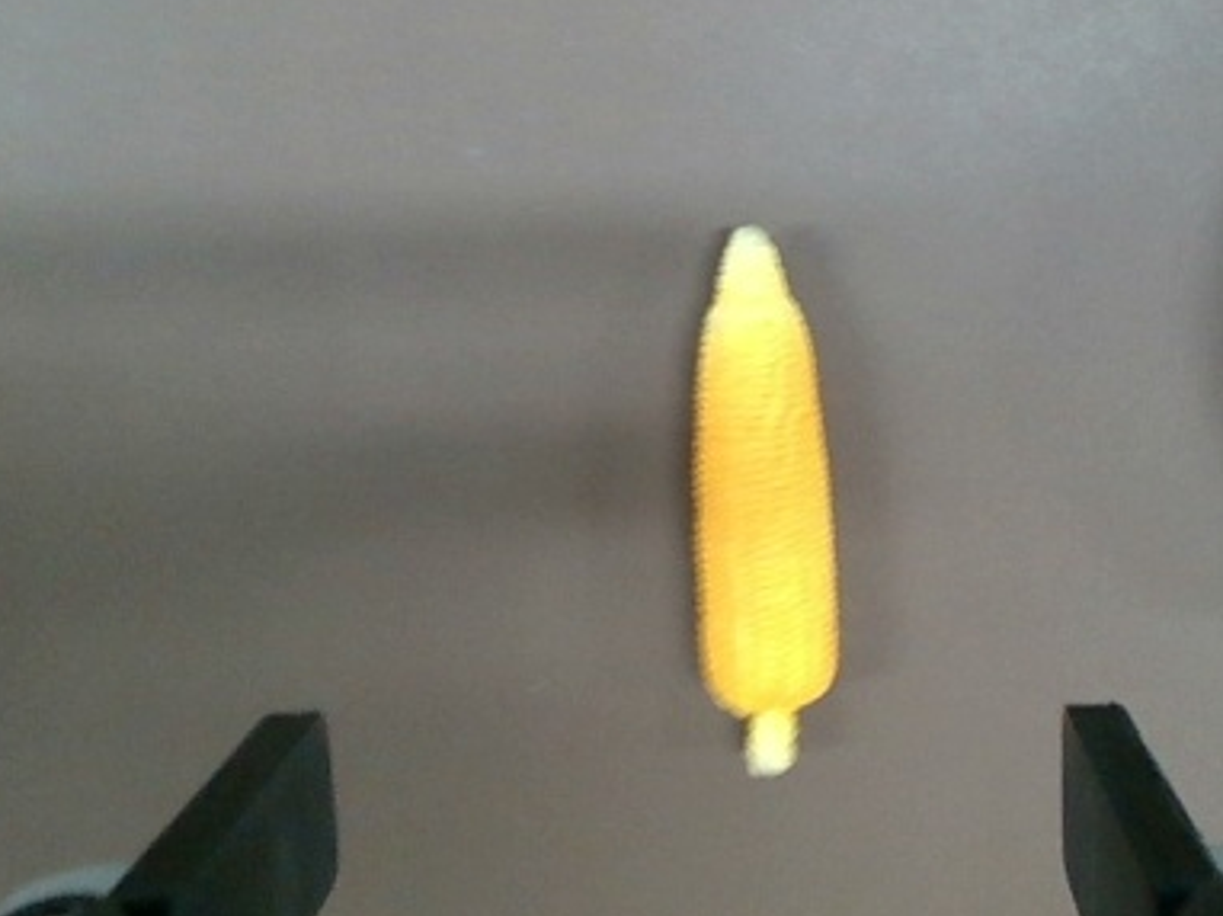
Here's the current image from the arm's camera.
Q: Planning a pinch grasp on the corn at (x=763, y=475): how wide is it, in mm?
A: It measures about 49 mm.
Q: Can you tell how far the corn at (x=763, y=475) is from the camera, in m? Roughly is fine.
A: Estimated at 0.44 m.
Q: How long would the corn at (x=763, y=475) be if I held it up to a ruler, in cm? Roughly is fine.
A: I'd put the corn at (x=763, y=475) at 21 cm.
